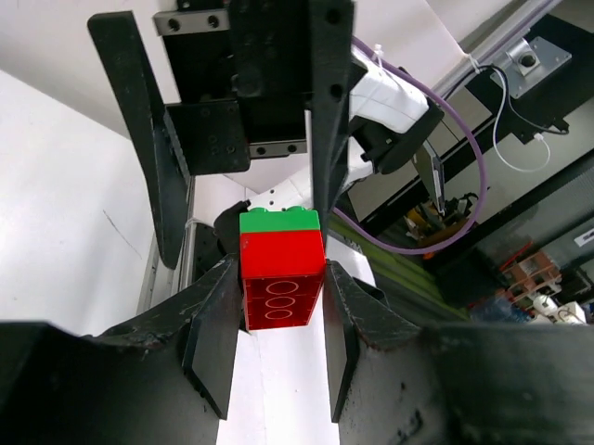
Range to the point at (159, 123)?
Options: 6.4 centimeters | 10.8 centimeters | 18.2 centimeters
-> 18.2 centimeters
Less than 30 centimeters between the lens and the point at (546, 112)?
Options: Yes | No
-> No
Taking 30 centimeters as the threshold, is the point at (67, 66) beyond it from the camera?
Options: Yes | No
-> Yes
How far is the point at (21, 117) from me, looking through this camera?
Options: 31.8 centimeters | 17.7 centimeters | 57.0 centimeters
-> 57.0 centimeters
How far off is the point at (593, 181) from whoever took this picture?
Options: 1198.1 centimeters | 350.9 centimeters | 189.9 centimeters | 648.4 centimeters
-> 350.9 centimeters
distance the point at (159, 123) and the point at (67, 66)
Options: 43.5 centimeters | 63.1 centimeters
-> 63.1 centimeters
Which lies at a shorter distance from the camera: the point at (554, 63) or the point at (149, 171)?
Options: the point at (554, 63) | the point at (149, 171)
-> the point at (149, 171)
